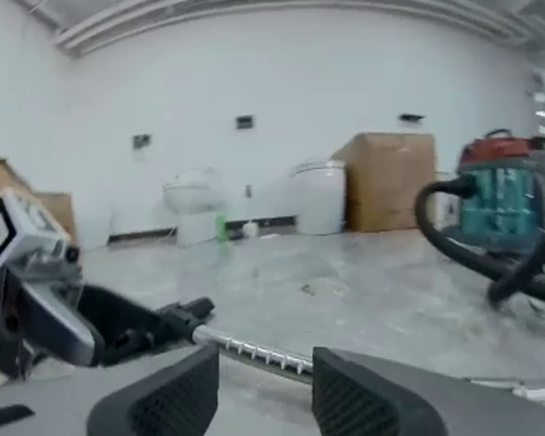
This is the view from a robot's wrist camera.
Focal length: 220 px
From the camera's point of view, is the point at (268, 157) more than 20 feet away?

no

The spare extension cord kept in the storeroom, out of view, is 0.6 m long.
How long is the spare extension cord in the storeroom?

0.6 m

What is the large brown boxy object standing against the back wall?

A cardboard box

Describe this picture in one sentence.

A low, wide view past two dark gripper fingers shows a silvery ribbed tube near the fingertips, with a red and teal canister vacuum, a cardboard box and white toilet-like fixtures across a grey floor against a white wall.

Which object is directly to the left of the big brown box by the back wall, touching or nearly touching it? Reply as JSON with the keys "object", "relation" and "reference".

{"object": "white rounded fixture", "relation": "next to", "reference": "cardboard box"}

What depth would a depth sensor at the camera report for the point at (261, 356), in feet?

0.8

